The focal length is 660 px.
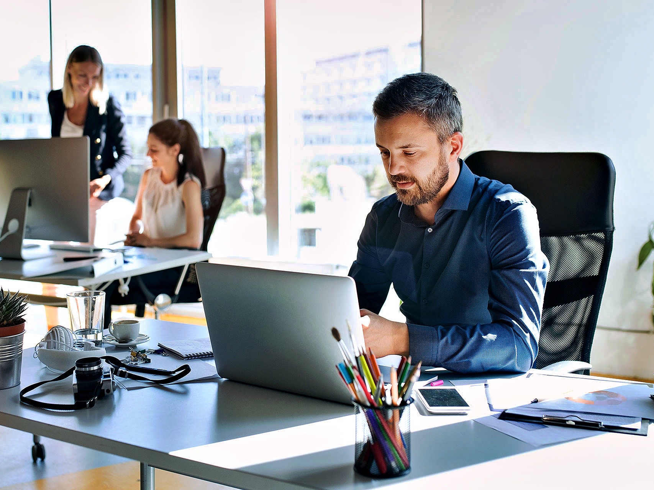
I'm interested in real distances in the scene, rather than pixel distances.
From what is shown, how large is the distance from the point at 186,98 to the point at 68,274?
2588 mm

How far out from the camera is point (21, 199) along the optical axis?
8.91 ft

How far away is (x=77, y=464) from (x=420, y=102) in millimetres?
1726

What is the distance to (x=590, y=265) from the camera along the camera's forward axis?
1.72 metres

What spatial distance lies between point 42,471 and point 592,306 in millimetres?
1854

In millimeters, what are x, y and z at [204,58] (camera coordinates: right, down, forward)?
(-853, -1304, 4634)

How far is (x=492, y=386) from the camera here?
3.95 ft

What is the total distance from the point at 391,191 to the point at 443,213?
2370 mm

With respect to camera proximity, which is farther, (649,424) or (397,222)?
(397,222)

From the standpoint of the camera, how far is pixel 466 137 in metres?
3.62

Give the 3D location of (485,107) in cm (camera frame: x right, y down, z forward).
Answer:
(84, -73, 353)

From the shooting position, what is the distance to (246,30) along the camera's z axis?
14.5 ft

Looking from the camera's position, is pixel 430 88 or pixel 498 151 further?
pixel 498 151

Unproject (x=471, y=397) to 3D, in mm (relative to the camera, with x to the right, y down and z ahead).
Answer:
(249, 263, 1149)

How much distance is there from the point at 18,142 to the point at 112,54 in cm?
241

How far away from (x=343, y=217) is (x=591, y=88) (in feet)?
5.30

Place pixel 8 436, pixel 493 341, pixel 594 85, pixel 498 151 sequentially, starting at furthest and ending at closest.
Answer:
pixel 594 85 > pixel 8 436 > pixel 498 151 > pixel 493 341

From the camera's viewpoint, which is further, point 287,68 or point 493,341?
point 287,68

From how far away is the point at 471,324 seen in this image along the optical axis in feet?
4.67

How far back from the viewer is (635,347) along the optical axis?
327 centimetres

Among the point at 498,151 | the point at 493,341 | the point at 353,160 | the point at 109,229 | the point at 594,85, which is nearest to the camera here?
the point at 493,341

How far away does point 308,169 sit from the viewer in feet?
14.2

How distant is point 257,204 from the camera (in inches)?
178
